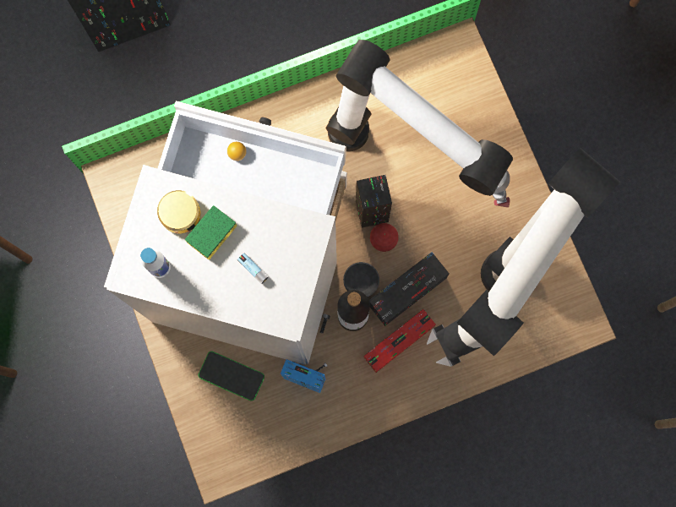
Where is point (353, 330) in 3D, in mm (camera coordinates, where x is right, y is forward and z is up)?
(39, 2695, -193)

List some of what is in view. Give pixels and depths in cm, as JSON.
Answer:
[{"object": "can", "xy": [178, 211], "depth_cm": 218.8}]

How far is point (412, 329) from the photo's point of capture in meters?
2.667

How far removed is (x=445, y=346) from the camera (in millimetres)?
2298

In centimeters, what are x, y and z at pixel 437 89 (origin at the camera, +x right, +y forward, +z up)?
(25.9, 282.5, 42.9)

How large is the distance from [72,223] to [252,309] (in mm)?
1622

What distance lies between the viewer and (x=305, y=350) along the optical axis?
242.9cm

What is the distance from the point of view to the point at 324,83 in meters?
2.830

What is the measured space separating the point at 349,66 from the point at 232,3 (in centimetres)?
162.6

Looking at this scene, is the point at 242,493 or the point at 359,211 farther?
the point at 242,493

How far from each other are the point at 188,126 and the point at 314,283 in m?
0.479

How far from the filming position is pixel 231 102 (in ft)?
9.113

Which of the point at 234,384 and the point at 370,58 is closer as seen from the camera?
the point at 370,58

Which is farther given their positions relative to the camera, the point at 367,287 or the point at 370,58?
the point at 367,287

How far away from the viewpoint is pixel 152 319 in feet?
8.645

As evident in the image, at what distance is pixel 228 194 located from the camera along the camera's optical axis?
7.315 feet

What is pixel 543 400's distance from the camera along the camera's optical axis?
3.506 meters

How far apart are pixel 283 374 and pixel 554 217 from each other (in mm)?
798
